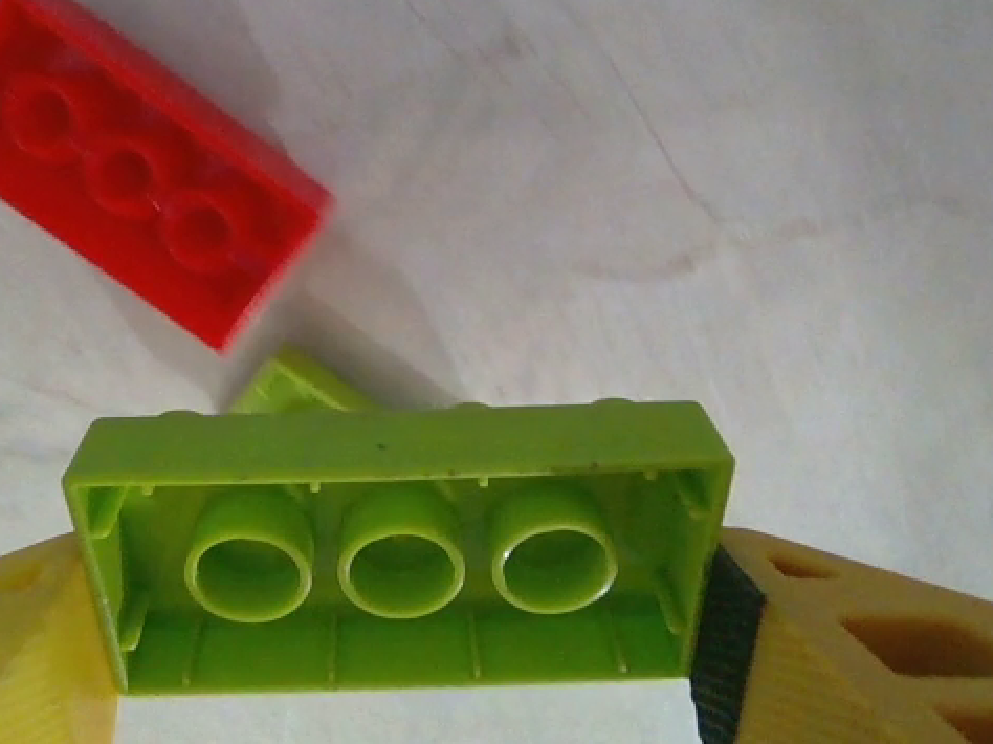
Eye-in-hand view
Need to align with the green lego at (401, 545): what's my horizontal and vertical correction? Use cm. Reply in plain English.
To point right at the green lego at (401, 545), I need to shift 0.1 cm left and 0.5 cm up.
